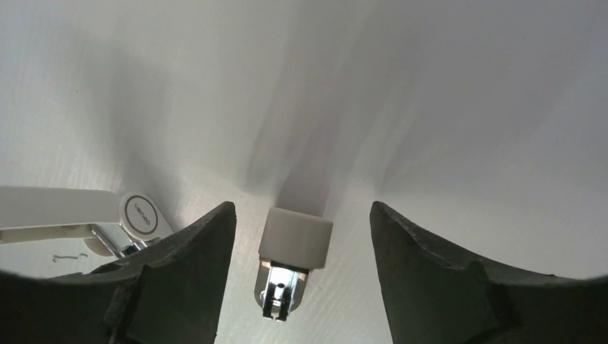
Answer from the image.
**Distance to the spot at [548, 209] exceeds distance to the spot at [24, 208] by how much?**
By about 5.0 centimetres.

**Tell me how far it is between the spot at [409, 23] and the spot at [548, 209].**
approx 12.0 centimetres

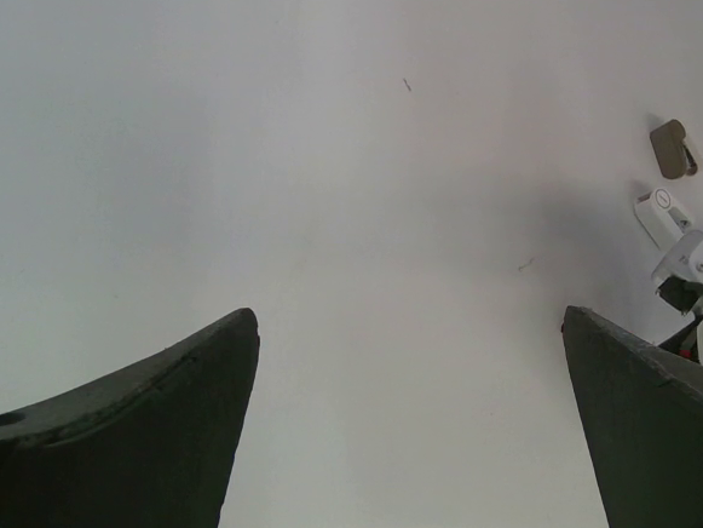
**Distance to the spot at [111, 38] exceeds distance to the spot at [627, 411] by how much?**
By about 27.8 centimetres.

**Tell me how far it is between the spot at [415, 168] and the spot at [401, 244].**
approx 6.9 centimetres

